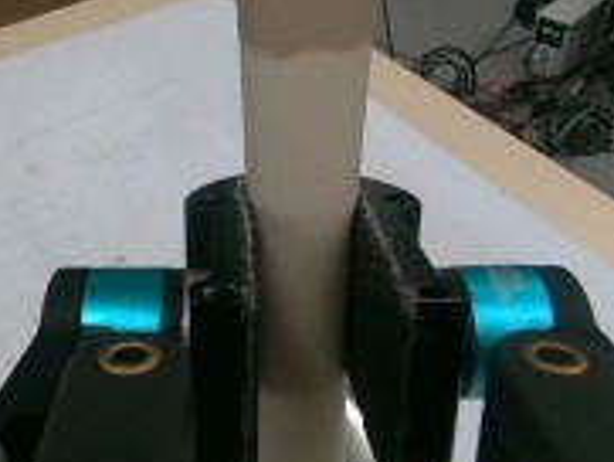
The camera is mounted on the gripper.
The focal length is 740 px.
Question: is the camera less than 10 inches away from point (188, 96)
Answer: No

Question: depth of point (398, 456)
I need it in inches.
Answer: 3.2 inches

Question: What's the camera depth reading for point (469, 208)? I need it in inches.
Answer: 20.1 inches

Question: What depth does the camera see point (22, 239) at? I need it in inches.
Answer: 19.1 inches

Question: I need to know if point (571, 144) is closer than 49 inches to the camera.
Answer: No

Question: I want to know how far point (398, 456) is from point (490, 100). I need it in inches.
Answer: 70.1 inches

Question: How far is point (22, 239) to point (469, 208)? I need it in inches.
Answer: 11.9 inches

